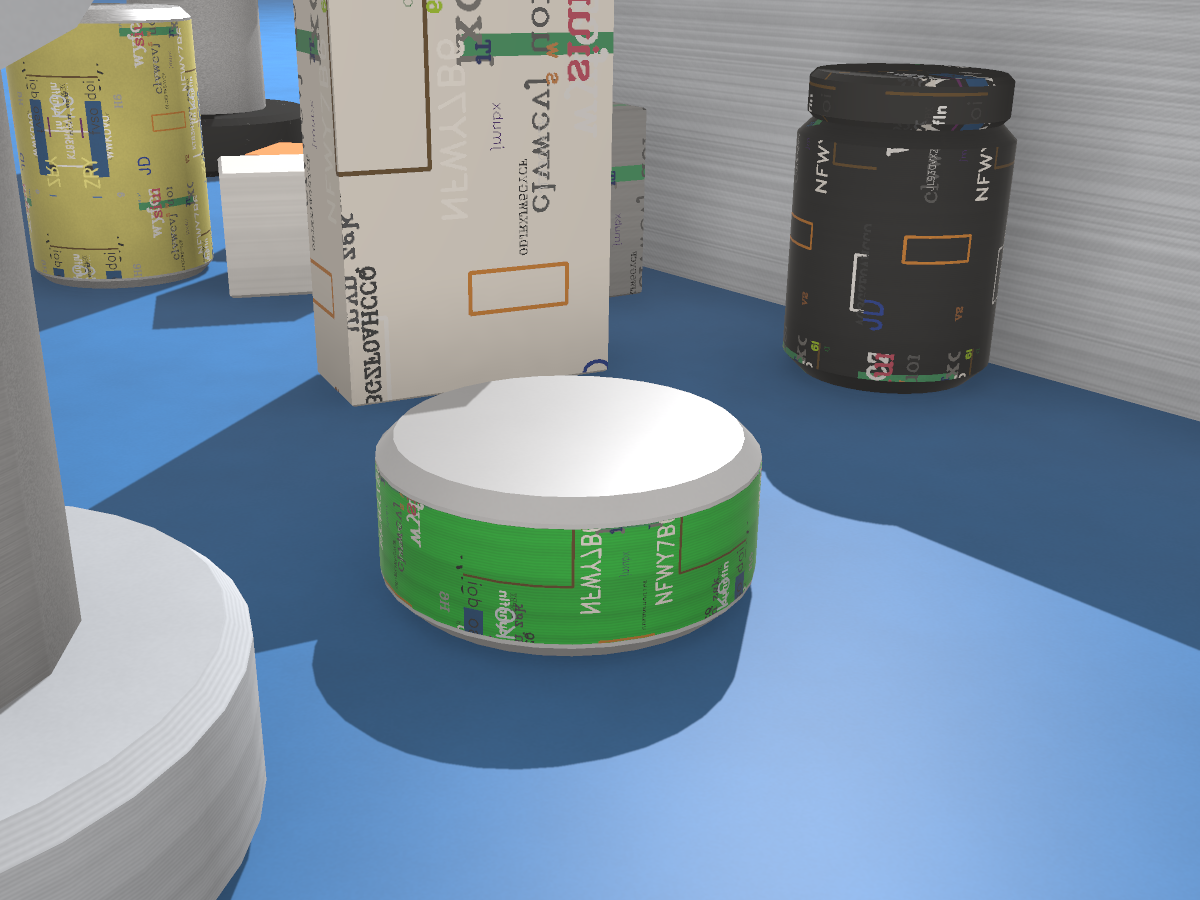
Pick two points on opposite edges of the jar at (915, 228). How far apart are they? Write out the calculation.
True size: about 6.8 cm
Endpoints: (791, 220), (1004, 235)
Apparent size = sqrt((1004 - 791)^2 + (235 - 220)^2) = 214 px
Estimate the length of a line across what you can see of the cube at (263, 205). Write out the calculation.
True size: about 5.9 cm
Endpoints: (260, 155), (269, 295)
Apparent size = sqrt((269 - 260)^2 + (295 - 155)^2) = 140 px
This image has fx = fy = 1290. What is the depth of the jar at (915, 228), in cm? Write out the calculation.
Depth = focal length * true size / apparent size = 1290 * 6.8 / 214 = 41.0 cm
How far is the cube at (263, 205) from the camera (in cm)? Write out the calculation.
Depth = focal length * true size / apparent size = 1290 * 5.9 / 140 = 54.4 cm
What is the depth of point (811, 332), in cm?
42.4
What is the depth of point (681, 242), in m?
0.566
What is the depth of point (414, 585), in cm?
26.6
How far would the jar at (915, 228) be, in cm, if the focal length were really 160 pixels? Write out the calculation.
Depth = focal length * true size / apparent size = 160 * 6.8 / 214 = 5.1 cm
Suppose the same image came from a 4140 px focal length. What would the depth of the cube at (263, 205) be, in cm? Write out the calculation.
Depth = focal length * true size / apparent size = 4140 * 5.9 / 140 = 174.5 cm
